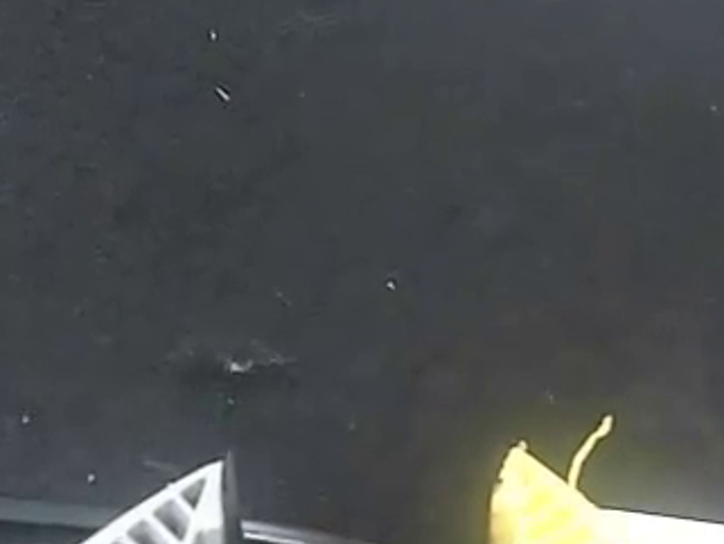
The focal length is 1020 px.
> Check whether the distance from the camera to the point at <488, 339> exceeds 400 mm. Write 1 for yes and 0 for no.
0
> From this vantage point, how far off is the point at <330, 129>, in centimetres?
27 cm
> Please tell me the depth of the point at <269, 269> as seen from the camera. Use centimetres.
24 cm
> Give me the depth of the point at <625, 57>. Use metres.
0.31 m
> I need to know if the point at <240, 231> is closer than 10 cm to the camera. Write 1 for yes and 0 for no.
0
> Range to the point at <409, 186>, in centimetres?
26 cm
